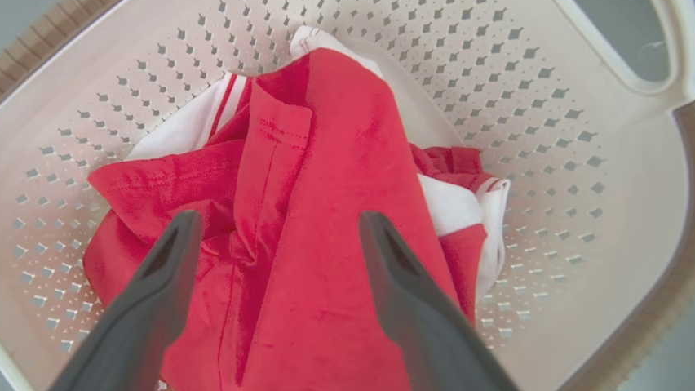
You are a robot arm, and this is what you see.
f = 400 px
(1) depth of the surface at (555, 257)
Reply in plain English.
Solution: Measured from the camera, the surface at (555, 257) is 200 mm away.
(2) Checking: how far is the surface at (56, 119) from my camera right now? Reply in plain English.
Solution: The camera's distance to the surface at (56, 119) comes out to 169 mm.
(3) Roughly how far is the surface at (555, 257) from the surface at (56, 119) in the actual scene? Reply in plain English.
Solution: From the surface at (555, 257) to the surface at (56, 119) it is 241 mm.
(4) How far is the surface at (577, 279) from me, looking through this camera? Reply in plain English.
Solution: The camera's distance to the surface at (577, 279) comes out to 185 mm.
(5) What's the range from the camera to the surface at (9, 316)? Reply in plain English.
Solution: From the lens, the surface at (9, 316) is about 177 mm away.
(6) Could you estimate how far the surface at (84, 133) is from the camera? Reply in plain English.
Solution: The distance from the camera to the surface at (84, 133) is 190 mm.
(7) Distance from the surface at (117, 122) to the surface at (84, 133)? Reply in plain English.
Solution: distance from the surface at (84, 133) to the surface at (117, 122) is roughly 18 mm
